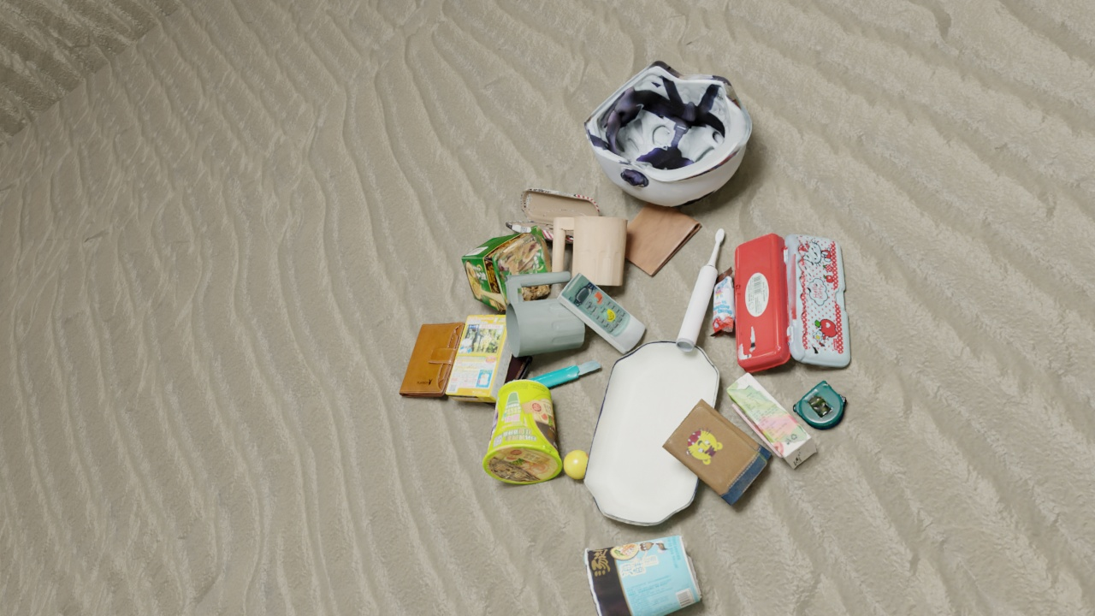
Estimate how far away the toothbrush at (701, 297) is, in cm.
114.1
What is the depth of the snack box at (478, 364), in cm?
123.5
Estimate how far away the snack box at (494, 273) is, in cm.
127.2
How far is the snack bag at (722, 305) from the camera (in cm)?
112.9
